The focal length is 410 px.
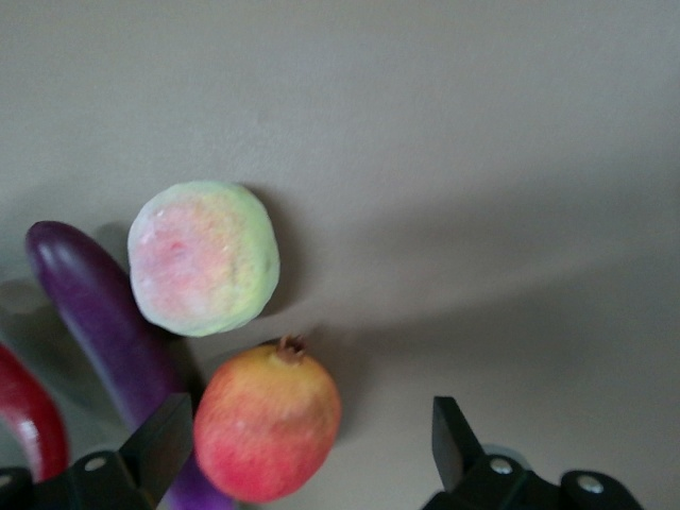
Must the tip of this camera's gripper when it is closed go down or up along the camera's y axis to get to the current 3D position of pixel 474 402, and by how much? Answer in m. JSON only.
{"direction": "down", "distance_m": 0.026}

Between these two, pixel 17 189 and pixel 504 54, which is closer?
pixel 504 54

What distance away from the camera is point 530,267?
22.8cm

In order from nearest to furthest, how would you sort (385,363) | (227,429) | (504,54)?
1. (227,429)
2. (504,54)
3. (385,363)

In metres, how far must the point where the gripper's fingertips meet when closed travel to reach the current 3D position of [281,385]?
0.036

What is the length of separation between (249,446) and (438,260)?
13.6 centimetres

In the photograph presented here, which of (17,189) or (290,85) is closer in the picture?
(290,85)

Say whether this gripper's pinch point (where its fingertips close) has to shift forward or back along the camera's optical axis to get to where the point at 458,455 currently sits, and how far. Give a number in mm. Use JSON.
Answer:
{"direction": "back", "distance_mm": 49}

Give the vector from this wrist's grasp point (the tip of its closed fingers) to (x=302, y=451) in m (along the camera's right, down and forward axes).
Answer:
(-0.008, 0.030, 0.025)

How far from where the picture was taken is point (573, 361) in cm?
23.2

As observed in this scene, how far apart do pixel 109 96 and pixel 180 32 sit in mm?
56

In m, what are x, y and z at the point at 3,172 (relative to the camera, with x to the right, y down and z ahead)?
(-0.210, -0.052, 0.252)

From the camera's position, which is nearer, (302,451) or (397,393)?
(302,451)

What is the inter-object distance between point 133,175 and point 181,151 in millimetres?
34

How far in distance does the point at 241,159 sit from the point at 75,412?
0.202m

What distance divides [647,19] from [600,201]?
91 millimetres

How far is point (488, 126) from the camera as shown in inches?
8.65

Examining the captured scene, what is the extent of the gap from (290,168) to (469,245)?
0.110 meters

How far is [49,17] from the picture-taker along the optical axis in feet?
0.773

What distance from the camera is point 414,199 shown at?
229 mm

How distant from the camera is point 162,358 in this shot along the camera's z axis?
0.748 ft

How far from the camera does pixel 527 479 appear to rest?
101mm

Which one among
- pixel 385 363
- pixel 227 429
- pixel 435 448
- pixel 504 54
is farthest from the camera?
pixel 385 363

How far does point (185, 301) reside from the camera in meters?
0.183

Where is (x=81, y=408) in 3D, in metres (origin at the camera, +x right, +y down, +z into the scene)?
(-0.173, 0.101, 0.270)

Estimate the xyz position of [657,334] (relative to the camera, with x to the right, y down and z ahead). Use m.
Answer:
(0.174, 0.043, 0.225)

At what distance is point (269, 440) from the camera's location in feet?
0.605
